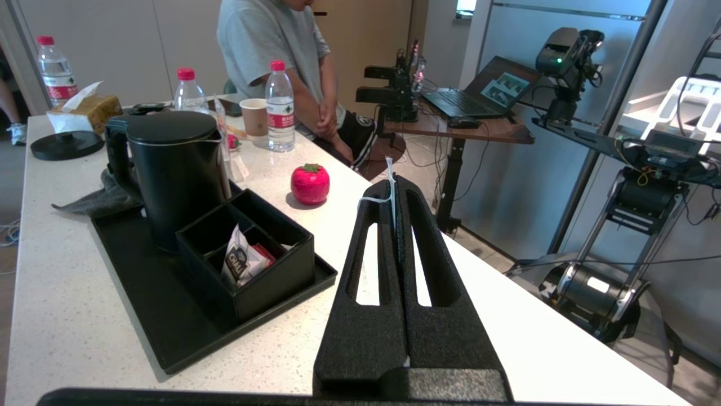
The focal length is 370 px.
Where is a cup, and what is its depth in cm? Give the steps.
Location: (254, 106)
Edges: (253, 98), (254, 135)
Span in the image = √((254 − 253)² + (135 − 98)²) = 37 px
Physical span ≈ 9.3 cm
Distance = focal length × physical span ÷ span in the image = 370 × 9.3 ÷ 37 = 93.0 cm
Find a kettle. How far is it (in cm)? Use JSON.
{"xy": [173, 138], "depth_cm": 47.1}
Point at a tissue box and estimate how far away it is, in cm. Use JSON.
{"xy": [86, 119], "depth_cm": 86.5}
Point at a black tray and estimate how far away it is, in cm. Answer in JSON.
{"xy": [188, 329], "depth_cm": 44.1}
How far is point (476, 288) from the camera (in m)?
0.54
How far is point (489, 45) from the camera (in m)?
1.51
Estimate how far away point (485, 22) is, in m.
1.50
